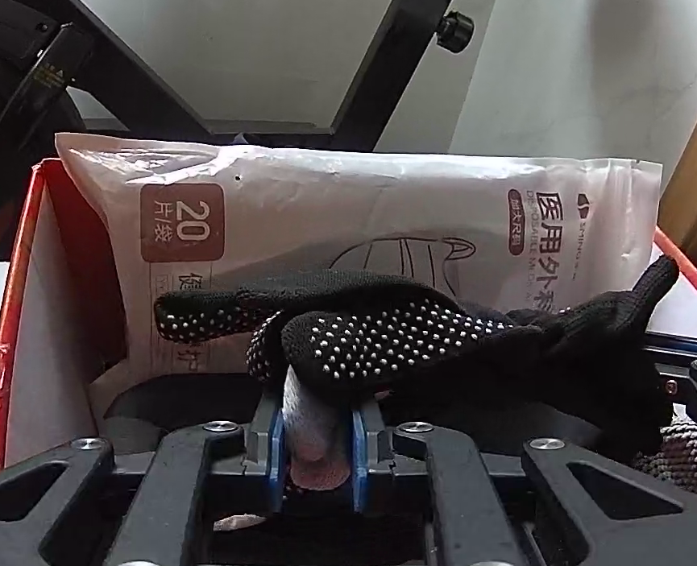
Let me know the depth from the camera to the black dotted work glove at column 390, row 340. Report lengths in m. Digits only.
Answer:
0.142
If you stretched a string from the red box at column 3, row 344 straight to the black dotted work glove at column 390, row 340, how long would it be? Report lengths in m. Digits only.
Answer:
0.106
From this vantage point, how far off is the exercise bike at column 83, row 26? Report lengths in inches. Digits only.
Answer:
24.0
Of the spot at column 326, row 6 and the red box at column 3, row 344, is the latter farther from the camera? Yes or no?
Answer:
No
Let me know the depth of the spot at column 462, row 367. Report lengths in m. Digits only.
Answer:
0.152
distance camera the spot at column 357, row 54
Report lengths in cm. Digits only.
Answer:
99.1
